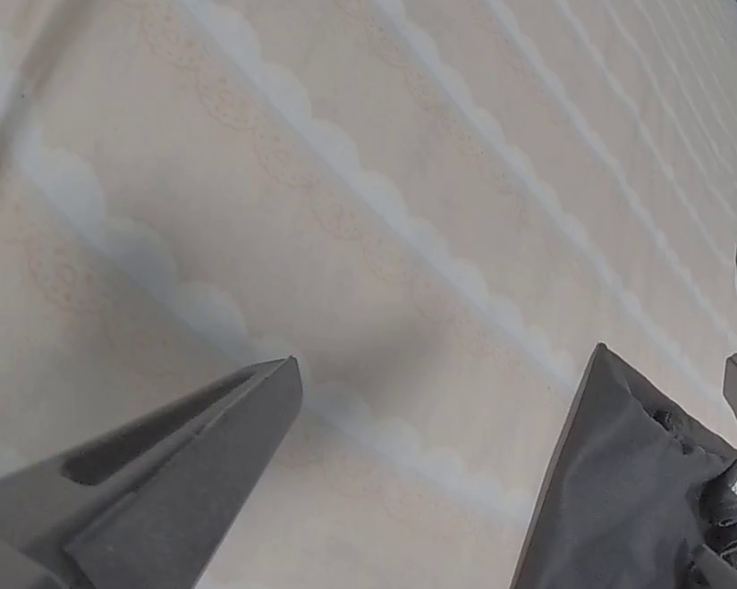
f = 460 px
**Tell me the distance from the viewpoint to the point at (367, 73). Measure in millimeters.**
188 millimeters

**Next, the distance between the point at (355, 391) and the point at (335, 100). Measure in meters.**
0.114 meters

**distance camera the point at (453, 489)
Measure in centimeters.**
20.7 centimeters

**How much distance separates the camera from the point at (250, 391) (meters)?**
0.094 meters

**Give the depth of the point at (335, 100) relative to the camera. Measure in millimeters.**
180 millimeters

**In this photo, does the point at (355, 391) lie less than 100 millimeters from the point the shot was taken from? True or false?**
false

